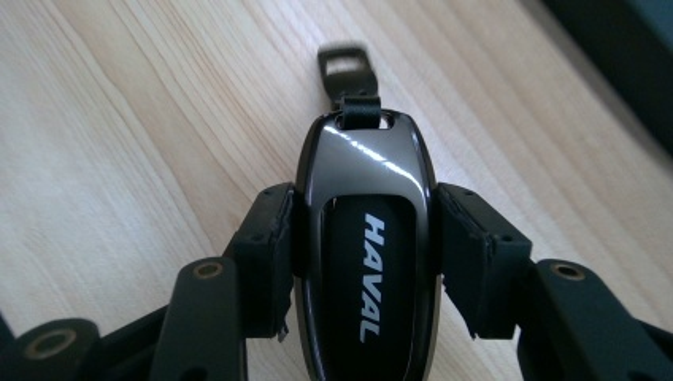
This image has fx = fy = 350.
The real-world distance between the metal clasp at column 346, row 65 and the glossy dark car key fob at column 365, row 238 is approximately 9.0 cm.
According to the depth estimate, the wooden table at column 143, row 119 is 14.9 cm from the camera.
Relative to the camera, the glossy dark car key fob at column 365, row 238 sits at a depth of 8.9 cm.
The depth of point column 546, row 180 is 14.7 cm.
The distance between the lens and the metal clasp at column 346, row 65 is 15.0 cm.
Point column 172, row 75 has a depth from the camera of 15.1 cm.
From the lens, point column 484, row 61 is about 15.2 cm away.
